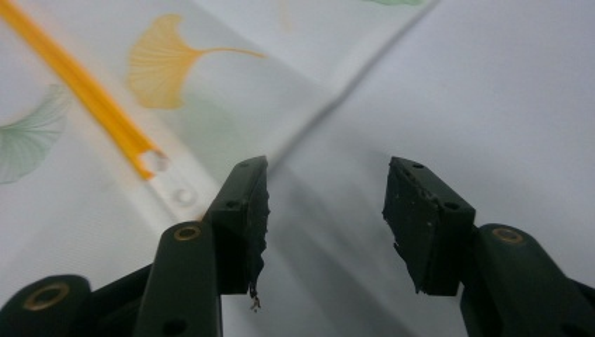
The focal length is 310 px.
[INFO] estimated 3D distance, point 578,32 to point 529,160: 0.070 m
[INFO] real distance point 491,208 to point 378,111: 0.057 m
[INFO] distance point 496,68 to point 503,167: 0.047 m
[INFO] foreground pick, point 578,32 vs point 491,208: point 491,208
[INFO] point 378,111 camera range: 0.130 m
